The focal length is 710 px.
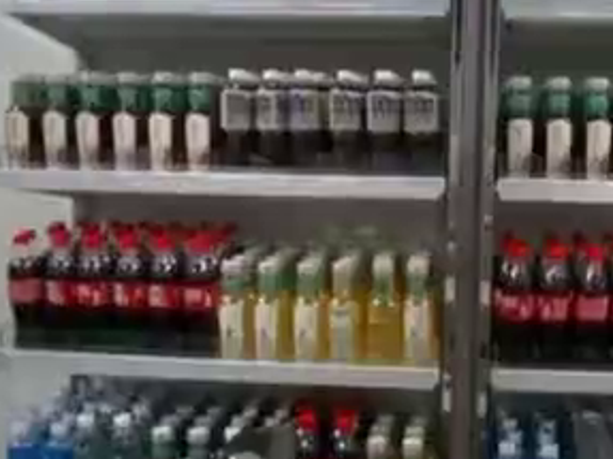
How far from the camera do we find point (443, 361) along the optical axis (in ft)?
4.20

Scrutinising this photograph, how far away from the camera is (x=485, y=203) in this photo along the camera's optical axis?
47.19 inches

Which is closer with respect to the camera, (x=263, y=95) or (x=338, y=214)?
(x=263, y=95)

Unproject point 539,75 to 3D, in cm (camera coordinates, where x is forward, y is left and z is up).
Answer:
(147.9, -49.7, 32.9)

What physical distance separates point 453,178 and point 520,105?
24.2 centimetres

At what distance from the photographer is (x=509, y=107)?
132.4 centimetres

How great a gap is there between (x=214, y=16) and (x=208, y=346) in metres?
0.64

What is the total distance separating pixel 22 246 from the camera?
152.4cm

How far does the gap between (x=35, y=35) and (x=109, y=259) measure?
1.790ft

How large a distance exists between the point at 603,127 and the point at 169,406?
3.549ft

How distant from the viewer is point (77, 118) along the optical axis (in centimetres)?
149.4

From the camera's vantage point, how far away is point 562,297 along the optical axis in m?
1.28

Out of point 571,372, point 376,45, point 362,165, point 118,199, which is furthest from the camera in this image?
point 118,199

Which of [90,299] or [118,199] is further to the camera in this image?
[118,199]

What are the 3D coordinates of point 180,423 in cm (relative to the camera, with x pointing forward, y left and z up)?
(150.8, 25.8, -40.6)

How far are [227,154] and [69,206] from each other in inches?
21.59

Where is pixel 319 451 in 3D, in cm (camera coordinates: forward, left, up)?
(137.2, -2.7, -43.5)

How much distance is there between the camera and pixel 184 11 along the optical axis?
142.8 centimetres

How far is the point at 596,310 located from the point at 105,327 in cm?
97.2

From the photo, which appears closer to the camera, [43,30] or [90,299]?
[90,299]

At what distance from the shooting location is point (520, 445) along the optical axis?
1323mm

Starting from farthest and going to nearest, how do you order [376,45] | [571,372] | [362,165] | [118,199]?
[118,199] → [376,45] → [362,165] → [571,372]

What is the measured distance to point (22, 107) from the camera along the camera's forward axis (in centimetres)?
153.0
